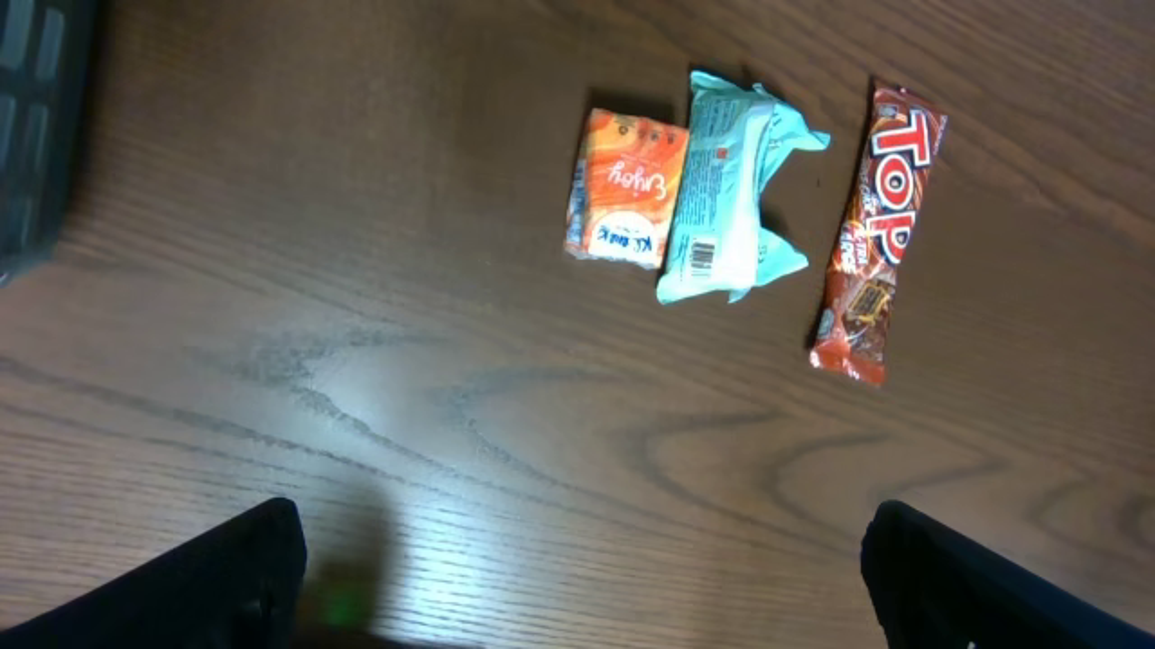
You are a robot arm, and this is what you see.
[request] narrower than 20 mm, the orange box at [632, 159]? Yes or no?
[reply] No
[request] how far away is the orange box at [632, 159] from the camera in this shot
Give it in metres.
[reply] 0.297
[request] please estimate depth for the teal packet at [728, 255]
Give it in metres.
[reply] 0.314
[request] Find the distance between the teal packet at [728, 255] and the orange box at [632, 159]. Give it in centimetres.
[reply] 7.2
